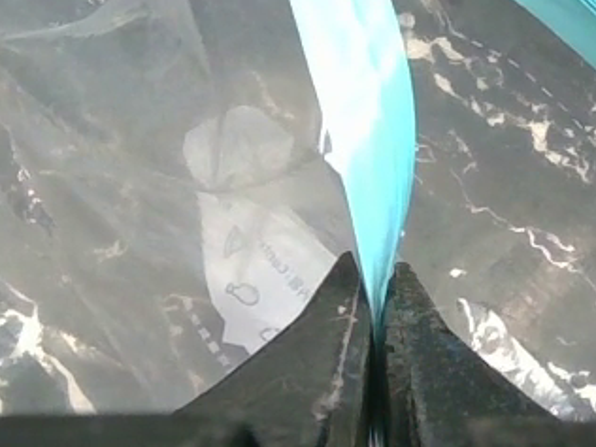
(1) Distance of the surface at (87,89) from the lens (inches)? Roughly is fine. Answer in a sentence.
Solution: Relative to the camera, the surface at (87,89) sits at a depth of 13 inches.
(2) the depth at the zipper at (349,78) (inches)? Roughly is fine. Answer in a sentence.
Solution: The zipper at (349,78) appears at a camera distance of 5 inches.
(3) Distance of the surface at (391,155) from the lens (inches)? Roughly is fine. Answer in a sentence.
Solution: The surface at (391,155) appears at a camera distance of 5 inches.
(4) How far is the surface at (270,308) to the zipper at (349,78) (inches)? Roughly is fine. Answer in a sentence.
Solution: The distance separating the surface at (270,308) and the zipper at (349,78) is roughly 8 inches.
(5) Less than 5 inches from the camera: is that where the surface at (270,308) is? Reply YES or NO.
Solution: NO.
(6) What is the depth value of the surface at (463,219) (inches)? Roughly is fine. Answer in a sentence.
Solution: The surface at (463,219) is at a depth of 13 inches.
